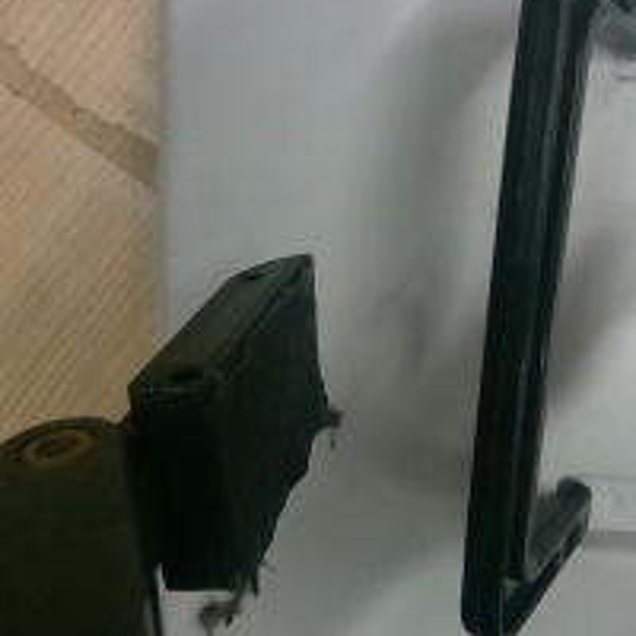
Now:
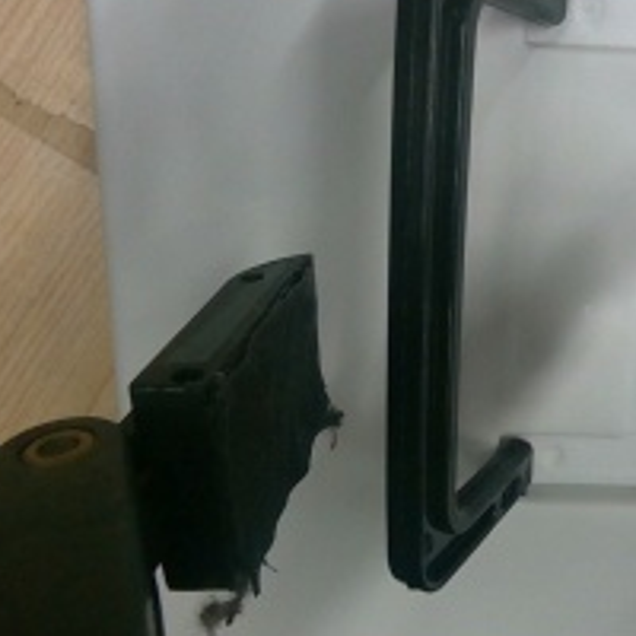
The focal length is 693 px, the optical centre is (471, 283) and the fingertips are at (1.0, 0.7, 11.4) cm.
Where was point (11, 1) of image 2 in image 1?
[77, 8]
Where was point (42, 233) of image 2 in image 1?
[87, 245]
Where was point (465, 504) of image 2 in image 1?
[535, 550]
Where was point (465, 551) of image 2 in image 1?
[532, 602]
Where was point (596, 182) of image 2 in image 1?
out of view
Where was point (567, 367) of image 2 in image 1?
[632, 408]
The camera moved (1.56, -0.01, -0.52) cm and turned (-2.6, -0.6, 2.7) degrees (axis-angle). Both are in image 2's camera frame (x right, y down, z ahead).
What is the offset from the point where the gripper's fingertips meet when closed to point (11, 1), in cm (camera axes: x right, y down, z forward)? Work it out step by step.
Same point in image 1: (77, 8)
Lens distortion: small
Corrected for the turn = (77, 8) rotated by (2.6, 0.6, -2.7) degrees = (66, -8)
Disparity in x = 66 − 11 = 55 px
Pixels from centre = 66 − 471 = -405 px
Depth = (focal length × move right − pixels from centre × move ahead) / disparity = (693 × 1.56 − (-405) × (-0.52)) / 55 = (1081.08 − 210.6) / 55 = 870.48 / 55 = 15.8 cm
Right of the camera = (x − centre x) × depth / focal length = (11 − 471) × 15.8 / 693 = -10.5 cm
Down from the camera = (y − centre y) × depth / focal length = (1 − 283) × 15.8 / 693 = -6.4 cm
From the fingertips = (right, down, depth) − fingertips = (-10.5, -6.4, 15.8) − (1.0, 0.7, 11.4) = (-11.5, -7.1, 4.4) cm
Would the fingertips close on that exact spot? no
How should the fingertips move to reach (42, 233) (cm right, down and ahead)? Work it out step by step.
Same point in image 1: (87, 245)
Lens distortion: small
Corrected for the turn = (87, 245) rotated by (2.6, 0.6, -2.7) degrees = (93, 232)
Disparity in x = 93 − 42 = 51 px
Pixels from centre = 93 − 471 = -378 px
Depth = (focal length × move right − pixels from centre × move ahead) / disparity = (693 × 1.56 − (-378) × (-0.52)) / 51 = (1081.08 − 196.56) / 51 = 884.52 / 51 = 17.3 cm
Right of the camera = (x − centre x) × depth / focal length = (42 − 471) × 17.3 / 693 = -10.7 cm
Down from the camera = (y − centre y) × depth / focal length = (233 − 283) × 17.3 / 693 = -1.2 cm
From the fingertips = (right, down, depth) − fingertips = (-10.7, -1.2, 17.3) − (1.0, 0.7, 11.4) = (-11.7, -1.9, 5.9) cm
Would the fingertips close on that exact spot? no
